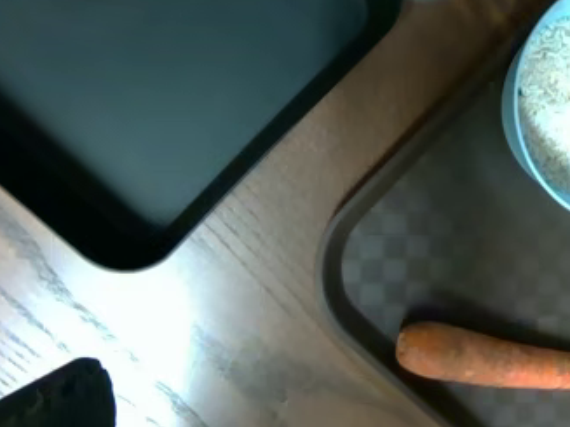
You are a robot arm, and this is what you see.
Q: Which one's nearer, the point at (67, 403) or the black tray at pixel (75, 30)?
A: The point at (67, 403)
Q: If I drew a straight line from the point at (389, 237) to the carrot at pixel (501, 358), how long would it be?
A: Approx. 8.4cm
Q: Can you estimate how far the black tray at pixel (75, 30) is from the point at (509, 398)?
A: Approx. 29.5cm
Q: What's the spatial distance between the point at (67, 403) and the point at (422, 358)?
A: Approx. 21.5cm
